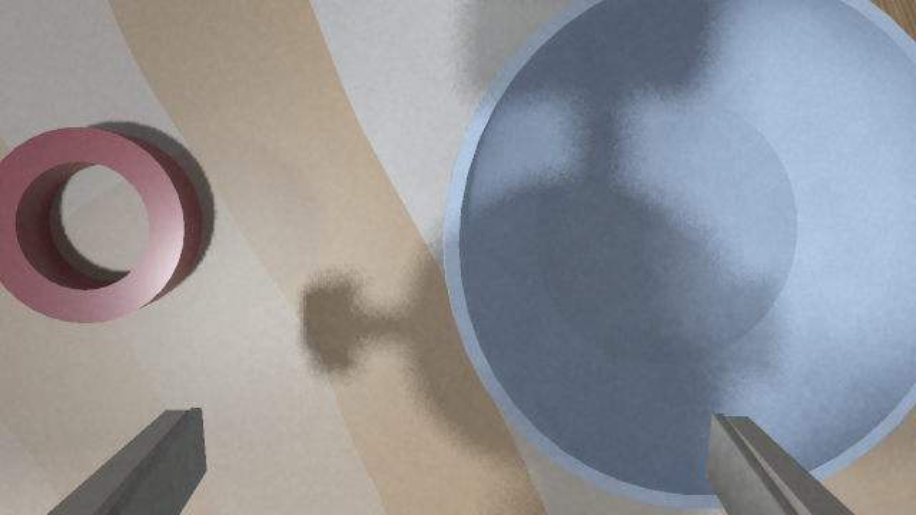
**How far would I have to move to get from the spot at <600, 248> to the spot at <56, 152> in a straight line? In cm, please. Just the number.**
14.4

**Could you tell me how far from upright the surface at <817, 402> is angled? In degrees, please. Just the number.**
31

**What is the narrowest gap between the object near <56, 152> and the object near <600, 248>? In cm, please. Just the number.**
6.6

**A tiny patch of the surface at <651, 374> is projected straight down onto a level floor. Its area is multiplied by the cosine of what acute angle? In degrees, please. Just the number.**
30

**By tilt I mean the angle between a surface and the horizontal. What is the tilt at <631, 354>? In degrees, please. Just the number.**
1

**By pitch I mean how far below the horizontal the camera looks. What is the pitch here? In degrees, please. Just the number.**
82

